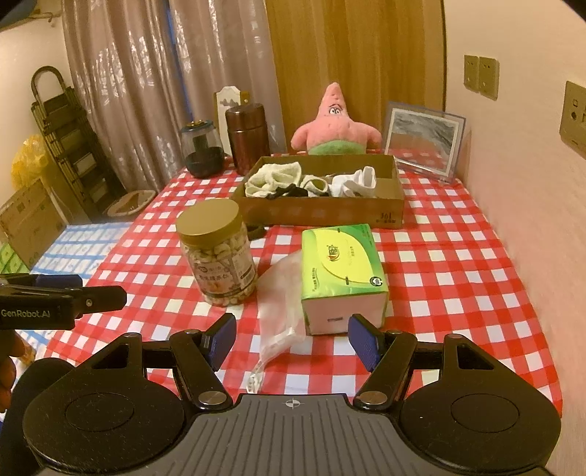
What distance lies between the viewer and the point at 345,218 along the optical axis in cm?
50.2

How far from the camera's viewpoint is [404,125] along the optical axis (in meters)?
0.618

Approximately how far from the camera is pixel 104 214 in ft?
6.207

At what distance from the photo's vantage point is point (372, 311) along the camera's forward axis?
31.1cm

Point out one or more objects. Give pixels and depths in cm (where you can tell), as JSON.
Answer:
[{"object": "cream cloth", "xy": [273, 178], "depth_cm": 53.2}, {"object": "clear plastic bag", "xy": [279, 304]}, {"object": "gold-lidded nut jar", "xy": [216, 252], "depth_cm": 35.0}, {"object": "shallow cardboard box", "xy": [322, 214], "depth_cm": 50.7}, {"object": "pink star plush", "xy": [335, 124], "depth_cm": 63.8}, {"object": "green tissue pack", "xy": [342, 260], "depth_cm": 32.8}]

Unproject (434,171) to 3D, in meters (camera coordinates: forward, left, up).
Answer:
(0.607, -0.358, 0.208)

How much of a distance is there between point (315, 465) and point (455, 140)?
70.4cm

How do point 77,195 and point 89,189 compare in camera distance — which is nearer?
point 77,195

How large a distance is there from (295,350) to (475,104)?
0.652m

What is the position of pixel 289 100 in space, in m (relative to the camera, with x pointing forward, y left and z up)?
(0.735, 0.011, 0.460)

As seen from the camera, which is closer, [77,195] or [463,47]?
[463,47]

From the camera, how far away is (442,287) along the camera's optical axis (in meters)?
0.373

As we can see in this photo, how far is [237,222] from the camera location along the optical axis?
1.167 feet

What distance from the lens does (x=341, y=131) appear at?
63.7cm

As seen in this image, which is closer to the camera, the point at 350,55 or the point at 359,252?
the point at 359,252

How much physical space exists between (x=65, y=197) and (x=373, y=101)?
7.040ft

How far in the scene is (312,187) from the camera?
0.523 m

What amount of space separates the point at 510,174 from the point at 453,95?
0.359m
